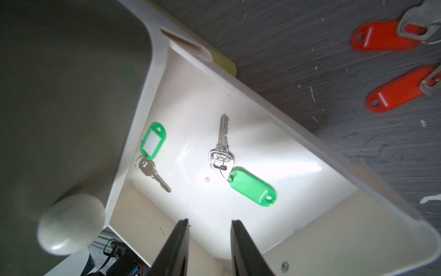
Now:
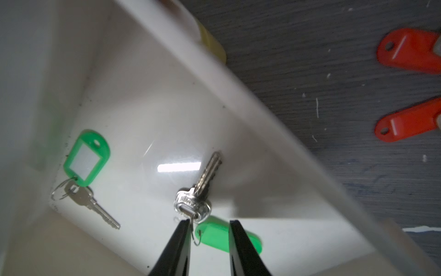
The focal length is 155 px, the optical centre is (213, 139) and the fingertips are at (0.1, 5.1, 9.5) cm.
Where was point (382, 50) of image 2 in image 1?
[355, 41]
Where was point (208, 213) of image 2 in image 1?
[231, 162]
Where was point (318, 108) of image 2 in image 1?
[313, 94]
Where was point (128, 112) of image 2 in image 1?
[179, 107]
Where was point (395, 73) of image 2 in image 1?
[372, 56]
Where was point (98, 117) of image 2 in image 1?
[160, 113]
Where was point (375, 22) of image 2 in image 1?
[344, 23]
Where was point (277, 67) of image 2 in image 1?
[275, 69]
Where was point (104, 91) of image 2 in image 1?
[167, 97]
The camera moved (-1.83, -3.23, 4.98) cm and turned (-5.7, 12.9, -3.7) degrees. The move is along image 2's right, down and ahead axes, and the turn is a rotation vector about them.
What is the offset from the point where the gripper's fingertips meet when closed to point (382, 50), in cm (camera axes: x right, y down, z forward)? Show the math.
Same point in image 1: (355, 41)
Lens distortion: small
With the camera's turn undone = (355, 41) rotated by (5.7, -12.9, 3.7) degrees = (313, 44)
Parallax in x = 313 - 382 = -69 px
Pixels from centre = 313 - 213 = 100 px
Depth = (focal length * move right - pixels from centre * move ahead) / parallax = (155 * (-1.83) - 100 * 4.98) / (-69) = (-283.65 - 498) / (-69) = -781.65 / (-69) = 11.3 cm
Right of the camera ≈ 12.4 cm
Down from the camera ≈ -6.1 cm
From the fingertips = (right, down, depth) - fingertips = (12.4, -6.1, 11.3) - (0.1, 5.1, 9.5) = (12.3, -11.2, 1.8) cm
Would the fingertips close on that exact spot? no
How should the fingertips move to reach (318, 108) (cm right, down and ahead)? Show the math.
Same point in image 1: (313, 94)
Lens distortion: small
With the camera's turn undone = (313, 94) rotated by (5.7, -12.9, 3.7) degrees = (274, 88)
Parallax in x = 274 - 318 = -44 px
Pixels from centre = 274 - 213 = 61 px
Depth = (focal length * move right - pixels from centre * move ahead) / parallax = (155 * (-1.83) - 61 * 4.98) / (-44) = (-283.65 - 303.78) / (-44) = -587.43 / (-44) = 13.4 cm
Right of the camera ≈ 9.2 cm
Down from the camera ≈ -2.5 cm
From the fingertips = (right, down, depth) - fingertips = (9.2, -2.5, 13.4) - (0.1, 5.1, 9.5) = (9.1, -7.6, 3.9) cm
Would the fingertips close on that exact spot? no
